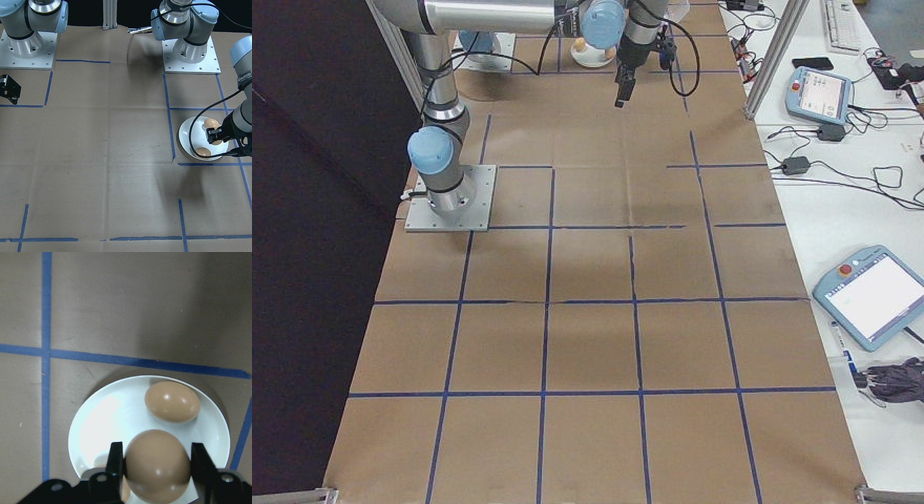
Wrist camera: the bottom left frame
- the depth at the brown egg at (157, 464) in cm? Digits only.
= 13.3
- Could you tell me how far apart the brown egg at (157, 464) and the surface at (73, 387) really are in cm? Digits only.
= 16.7
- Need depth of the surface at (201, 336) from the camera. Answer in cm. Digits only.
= 24.9
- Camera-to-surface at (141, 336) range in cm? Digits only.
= 25.4
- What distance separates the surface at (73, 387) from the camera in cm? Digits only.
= 27.7
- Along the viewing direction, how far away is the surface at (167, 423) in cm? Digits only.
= 27.6
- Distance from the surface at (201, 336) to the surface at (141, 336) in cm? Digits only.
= 6.2
